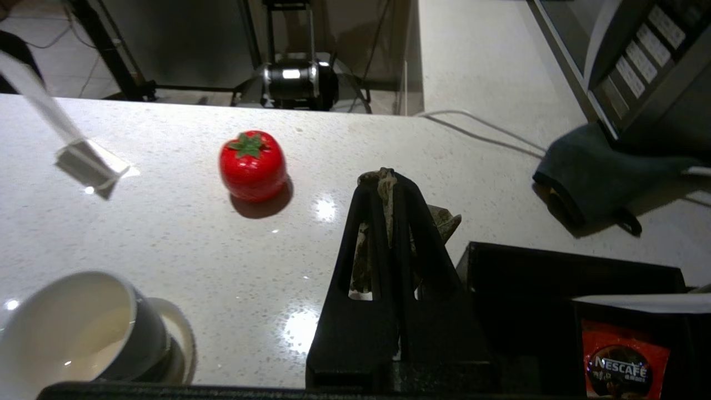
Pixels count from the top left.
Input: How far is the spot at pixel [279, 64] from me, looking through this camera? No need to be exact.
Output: 49 in
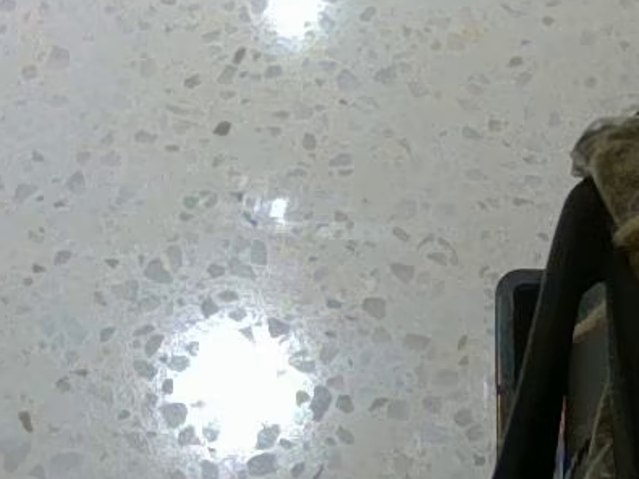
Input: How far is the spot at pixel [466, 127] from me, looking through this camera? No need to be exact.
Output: 9 in
